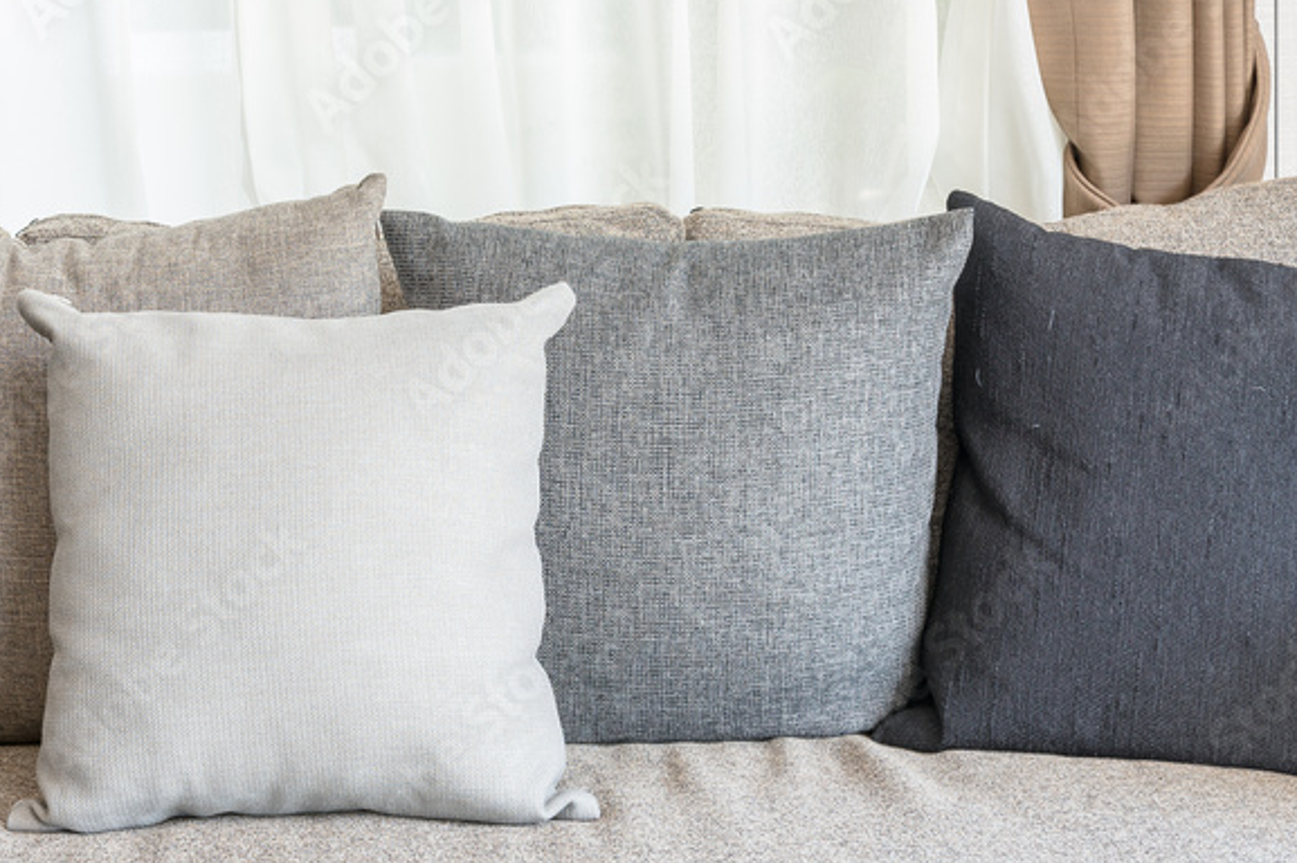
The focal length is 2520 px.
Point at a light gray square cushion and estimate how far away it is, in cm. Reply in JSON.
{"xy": [727, 466], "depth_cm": 213.7}
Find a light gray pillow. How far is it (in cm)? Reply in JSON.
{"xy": [297, 569], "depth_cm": 197.4}
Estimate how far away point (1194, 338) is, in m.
2.14
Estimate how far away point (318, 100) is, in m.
2.83
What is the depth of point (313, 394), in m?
2.03
